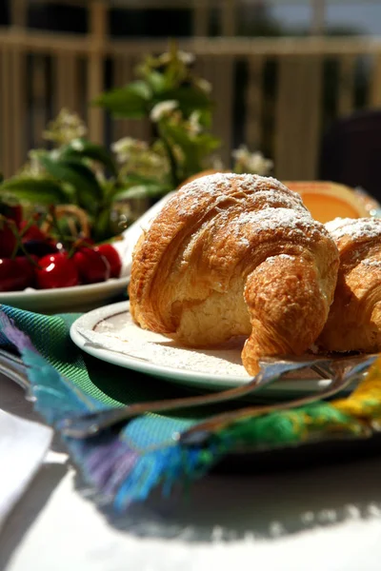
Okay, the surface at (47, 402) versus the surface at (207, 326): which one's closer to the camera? the surface at (47, 402)
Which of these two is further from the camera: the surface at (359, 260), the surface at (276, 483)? the surface at (359, 260)
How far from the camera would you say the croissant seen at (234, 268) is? 519mm
